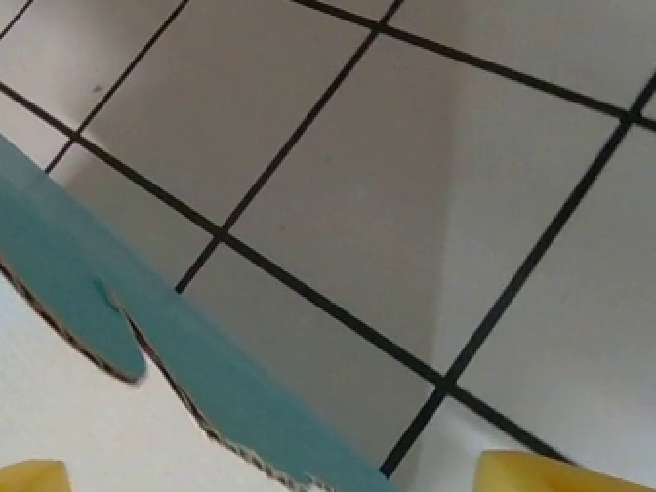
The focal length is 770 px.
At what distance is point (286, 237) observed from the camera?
0.888ft

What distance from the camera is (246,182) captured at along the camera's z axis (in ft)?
0.942

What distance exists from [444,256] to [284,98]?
0.314 ft

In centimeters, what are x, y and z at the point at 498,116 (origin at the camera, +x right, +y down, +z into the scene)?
(5.6, -4.3, 26.2)

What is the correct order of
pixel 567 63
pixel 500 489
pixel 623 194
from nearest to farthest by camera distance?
pixel 500 489 → pixel 623 194 → pixel 567 63

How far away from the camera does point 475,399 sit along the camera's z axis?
22.5 centimetres

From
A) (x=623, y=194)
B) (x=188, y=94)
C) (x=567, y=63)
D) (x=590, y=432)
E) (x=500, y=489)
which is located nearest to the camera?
(x=500, y=489)

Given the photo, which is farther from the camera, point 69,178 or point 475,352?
point 69,178

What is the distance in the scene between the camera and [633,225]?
230 mm

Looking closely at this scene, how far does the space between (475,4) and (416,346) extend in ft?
0.427

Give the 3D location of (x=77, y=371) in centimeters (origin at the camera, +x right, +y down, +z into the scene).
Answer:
(-9.2, 4.6, 27.7)

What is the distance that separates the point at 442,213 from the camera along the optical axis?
0.253m

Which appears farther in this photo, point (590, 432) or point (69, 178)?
point (69, 178)

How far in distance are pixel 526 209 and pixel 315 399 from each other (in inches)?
3.43

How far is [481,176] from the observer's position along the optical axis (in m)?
0.254

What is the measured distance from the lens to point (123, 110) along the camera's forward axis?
12.94 inches

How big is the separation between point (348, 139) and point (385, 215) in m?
0.036

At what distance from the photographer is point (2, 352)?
29.4cm

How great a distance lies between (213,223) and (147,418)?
74 mm

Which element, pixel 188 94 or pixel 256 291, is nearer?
pixel 256 291

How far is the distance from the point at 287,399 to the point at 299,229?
6.1 cm

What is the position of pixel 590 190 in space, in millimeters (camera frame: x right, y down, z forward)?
(78, -17, 239)

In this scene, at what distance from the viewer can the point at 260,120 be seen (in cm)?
29.8
